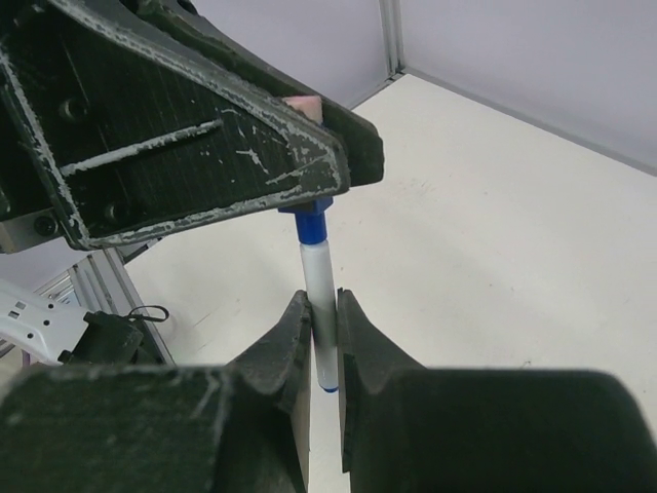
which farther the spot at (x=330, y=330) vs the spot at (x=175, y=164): The spot at (x=330, y=330)
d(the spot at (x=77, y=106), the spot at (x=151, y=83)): 0.027 m
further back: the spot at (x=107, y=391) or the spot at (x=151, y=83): The spot at (x=151, y=83)
